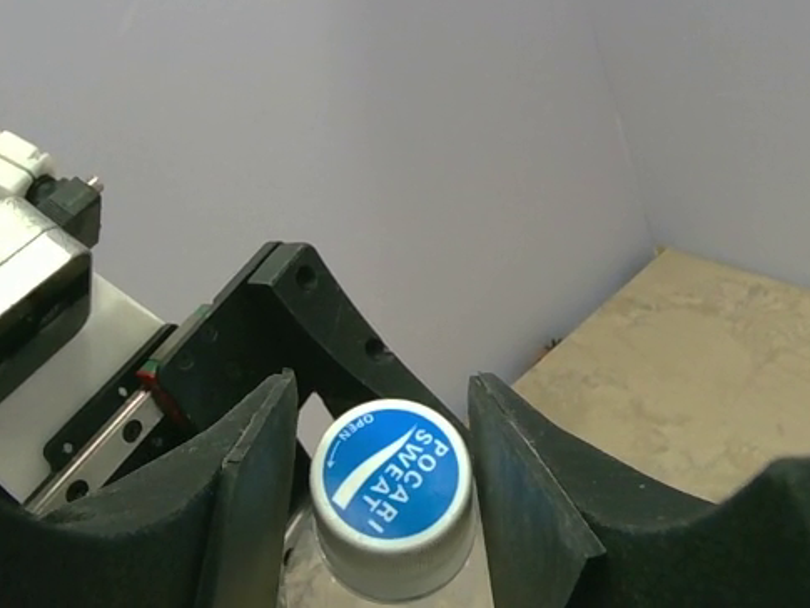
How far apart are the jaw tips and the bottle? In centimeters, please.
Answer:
I'd put it at 4 centimeters.
